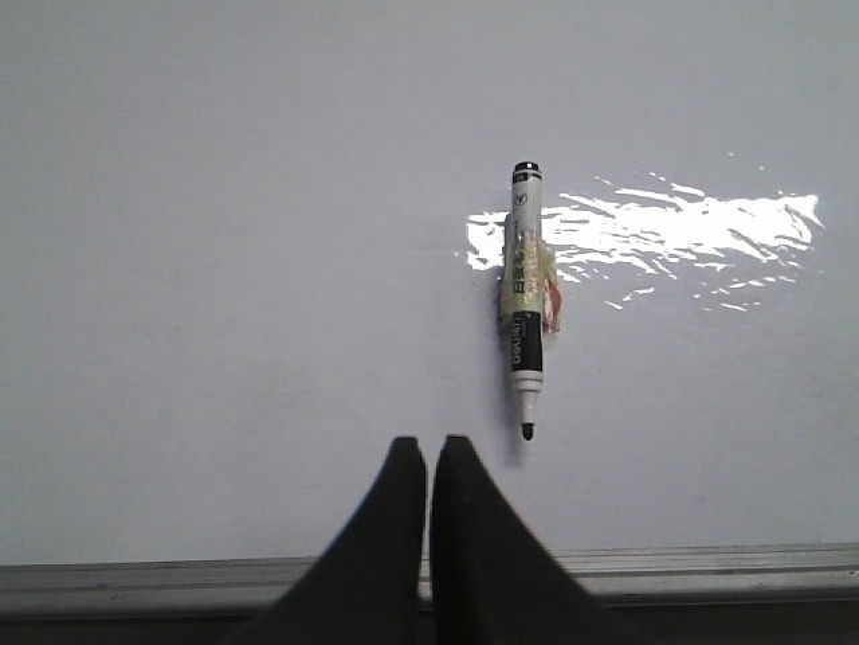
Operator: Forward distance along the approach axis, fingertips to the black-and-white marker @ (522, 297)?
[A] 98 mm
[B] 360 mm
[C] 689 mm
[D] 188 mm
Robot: D
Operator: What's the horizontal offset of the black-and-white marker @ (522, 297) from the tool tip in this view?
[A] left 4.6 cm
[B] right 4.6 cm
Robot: B
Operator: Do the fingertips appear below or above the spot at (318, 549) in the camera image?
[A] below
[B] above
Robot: B
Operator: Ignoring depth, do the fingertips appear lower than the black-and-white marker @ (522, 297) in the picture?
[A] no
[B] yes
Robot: B
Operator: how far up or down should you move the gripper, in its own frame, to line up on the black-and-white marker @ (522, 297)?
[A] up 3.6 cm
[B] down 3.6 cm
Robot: B
